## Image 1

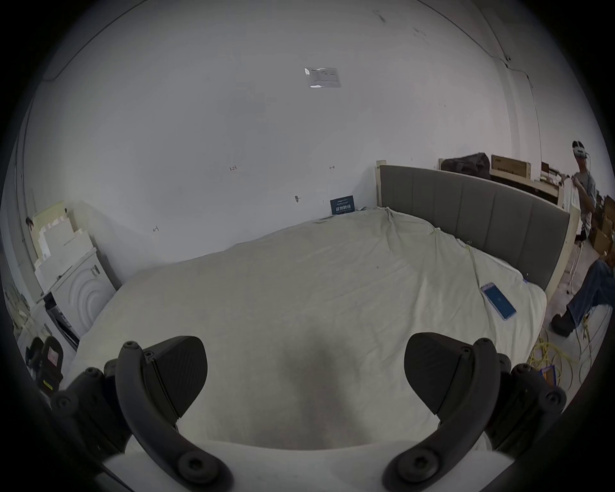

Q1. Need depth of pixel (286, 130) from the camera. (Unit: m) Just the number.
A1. 0.938

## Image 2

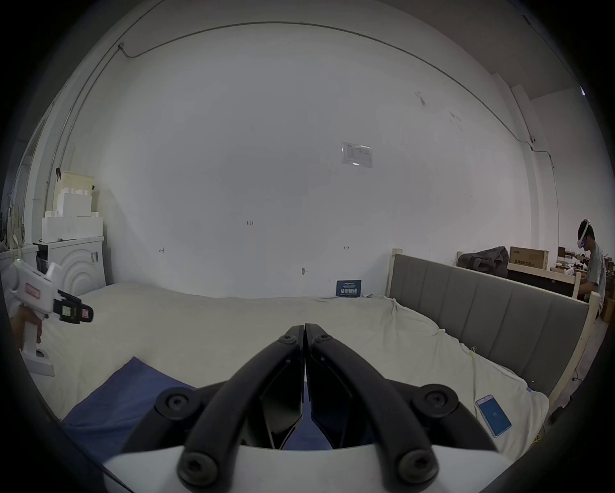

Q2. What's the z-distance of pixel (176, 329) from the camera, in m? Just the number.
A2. 0.567

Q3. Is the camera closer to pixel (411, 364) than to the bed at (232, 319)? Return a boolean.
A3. True

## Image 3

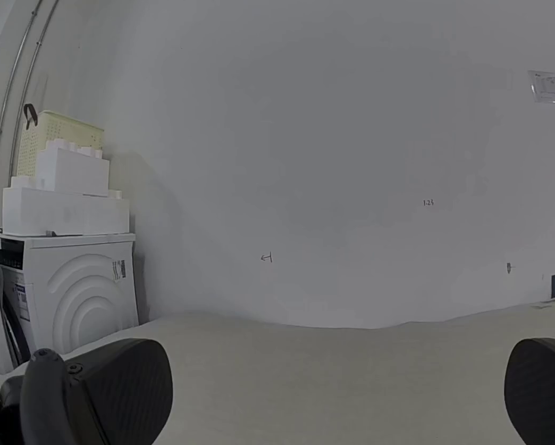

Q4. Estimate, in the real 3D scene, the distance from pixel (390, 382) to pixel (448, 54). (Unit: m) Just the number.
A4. 1.252

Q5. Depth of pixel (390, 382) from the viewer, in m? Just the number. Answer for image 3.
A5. 0.609

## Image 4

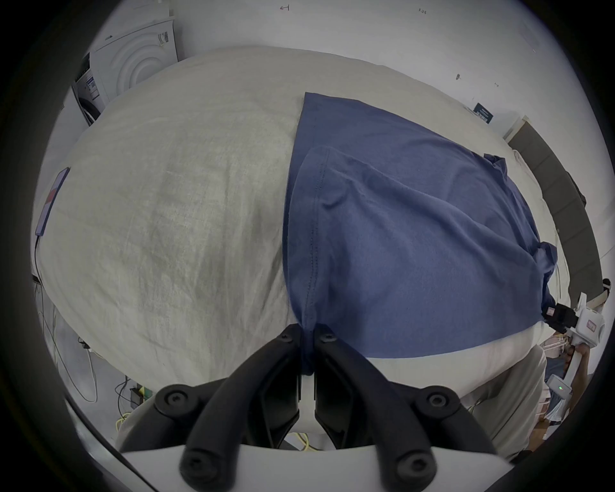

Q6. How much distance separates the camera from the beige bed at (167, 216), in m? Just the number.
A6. 0.126

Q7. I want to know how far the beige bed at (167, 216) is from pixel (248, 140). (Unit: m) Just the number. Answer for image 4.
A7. 0.113

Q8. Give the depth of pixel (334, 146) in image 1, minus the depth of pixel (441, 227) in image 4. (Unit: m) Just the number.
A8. 0.894

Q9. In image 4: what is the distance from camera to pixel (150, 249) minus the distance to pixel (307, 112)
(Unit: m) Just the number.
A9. -0.084

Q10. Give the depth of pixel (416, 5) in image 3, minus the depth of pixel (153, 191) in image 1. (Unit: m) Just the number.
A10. 0.183

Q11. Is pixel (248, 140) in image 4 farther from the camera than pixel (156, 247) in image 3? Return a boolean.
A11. False

